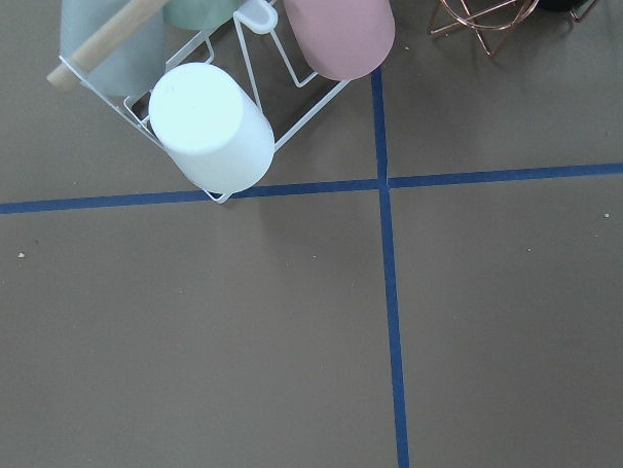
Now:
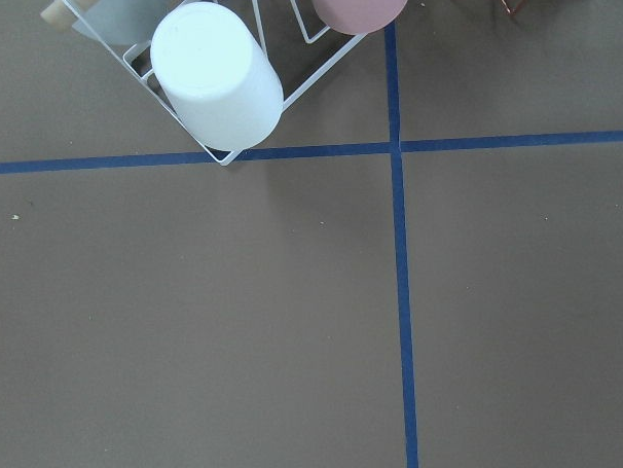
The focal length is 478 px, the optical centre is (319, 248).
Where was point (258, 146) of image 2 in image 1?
[251, 187]
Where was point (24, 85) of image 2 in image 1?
[30, 130]
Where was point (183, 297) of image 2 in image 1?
[182, 330]
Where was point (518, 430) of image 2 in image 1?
[508, 456]
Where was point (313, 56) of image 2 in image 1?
[303, 98]
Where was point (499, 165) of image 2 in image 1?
[482, 199]
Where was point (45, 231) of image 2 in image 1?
[50, 268]
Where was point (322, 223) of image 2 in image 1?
[314, 257]
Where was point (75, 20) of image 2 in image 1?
[78, 81]
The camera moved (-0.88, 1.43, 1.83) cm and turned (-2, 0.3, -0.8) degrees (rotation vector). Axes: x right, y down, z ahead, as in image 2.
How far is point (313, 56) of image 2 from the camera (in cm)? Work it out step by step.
In image 1: (303, 98)
Lens distortion: small
With the camera's turn undone = (303, 98) rotated by (2, -0.3, 0.8) degrees = (303, 79)
Parallax in y = 79 − 56 = 23 px
Pixels from centre = 79 − 248 = -169 px
Depth = (focal length × move down − pixels from centre × move ahead) ÷ parallax = (478 × 1.43 − (-169) × 1.83) ÷ 23 = (683.54 − (-309.27)) ÷ 23 = 992.81 ÷ 23 = 43.2 cm
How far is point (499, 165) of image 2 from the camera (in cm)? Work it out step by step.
In image 1: (482, 199)
Lens distortion: small
With the camera's turn undone = (482, 199) rotated by (2, -0.3, 0.8) degrees = (481, 184)
Parallax in y = 184 − 165 = 19 px
Pixels from centre = 184 − 248 = -64 px
Depth = (focal length × move down − pixels from centre × move ahead) ÷ parallax = (478 × 1.43 − (-64) × 1.83) ÷ 19 = (683.54 − (-117.12)) ÷ 19 = 800.66 ÷ 19 = 42.1 cm
